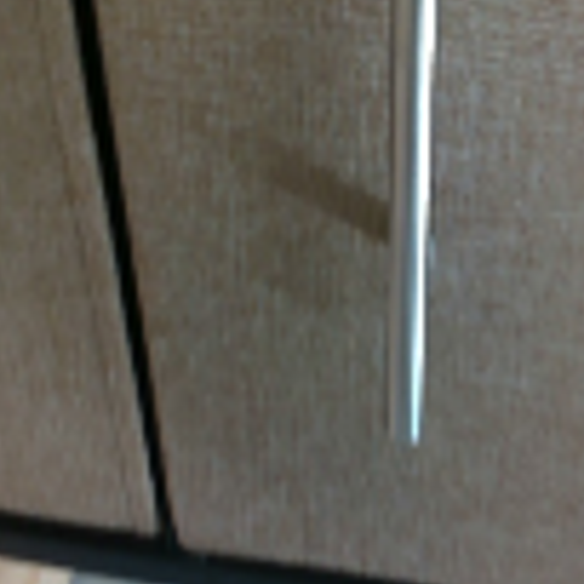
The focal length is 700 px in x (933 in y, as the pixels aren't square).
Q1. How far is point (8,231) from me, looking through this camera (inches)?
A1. 10.1 in

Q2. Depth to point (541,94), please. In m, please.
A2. 0.195 m

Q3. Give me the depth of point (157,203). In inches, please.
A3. 9.4 in

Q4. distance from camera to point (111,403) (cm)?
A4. 28.6 cm

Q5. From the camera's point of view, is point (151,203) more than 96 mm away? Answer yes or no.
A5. yes

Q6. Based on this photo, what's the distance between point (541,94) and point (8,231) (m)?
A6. 0.183 m

